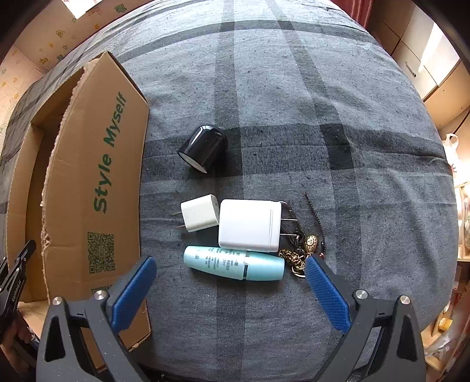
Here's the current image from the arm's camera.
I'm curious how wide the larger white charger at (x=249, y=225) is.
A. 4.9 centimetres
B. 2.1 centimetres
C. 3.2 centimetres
A

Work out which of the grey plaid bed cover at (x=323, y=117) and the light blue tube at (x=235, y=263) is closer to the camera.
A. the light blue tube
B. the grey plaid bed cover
A

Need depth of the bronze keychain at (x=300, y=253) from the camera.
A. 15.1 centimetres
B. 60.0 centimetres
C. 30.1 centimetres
A

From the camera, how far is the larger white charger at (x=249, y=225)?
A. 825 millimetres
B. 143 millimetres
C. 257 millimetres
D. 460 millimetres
B

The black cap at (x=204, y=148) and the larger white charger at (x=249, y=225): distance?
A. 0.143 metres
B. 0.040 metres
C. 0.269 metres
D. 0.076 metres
D

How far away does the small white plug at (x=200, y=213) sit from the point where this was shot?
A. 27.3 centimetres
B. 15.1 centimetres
B

